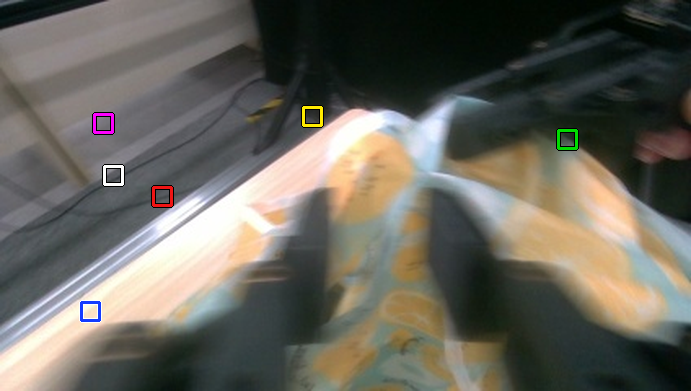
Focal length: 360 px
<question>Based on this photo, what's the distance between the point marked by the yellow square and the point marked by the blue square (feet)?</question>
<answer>Approx. 4.2 ft.</answer>
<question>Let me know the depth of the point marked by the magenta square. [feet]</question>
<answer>Approx. 5.3 ft.</answer>
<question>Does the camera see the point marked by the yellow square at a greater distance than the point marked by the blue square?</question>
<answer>Yes.</answer>
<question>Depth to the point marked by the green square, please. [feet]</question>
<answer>Approx. 0.6 ft.</answer>
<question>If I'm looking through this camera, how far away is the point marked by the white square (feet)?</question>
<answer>Approx. 4.6 ft.</answer>
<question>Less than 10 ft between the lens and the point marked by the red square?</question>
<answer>Yes.</answer>
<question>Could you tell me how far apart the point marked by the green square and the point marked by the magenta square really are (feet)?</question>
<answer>Approx. 6.3 ft.</answer>
